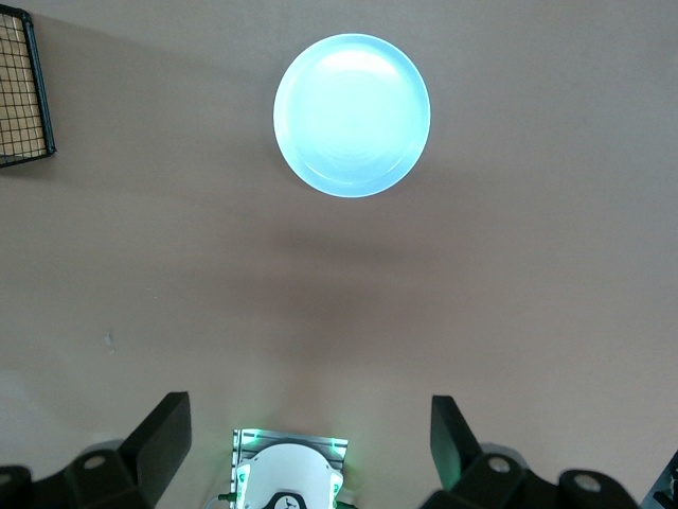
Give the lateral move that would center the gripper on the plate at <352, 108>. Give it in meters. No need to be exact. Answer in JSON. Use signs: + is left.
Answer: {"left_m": -0.03}
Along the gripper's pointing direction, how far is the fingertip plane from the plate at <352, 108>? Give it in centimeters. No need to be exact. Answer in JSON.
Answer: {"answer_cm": 35}
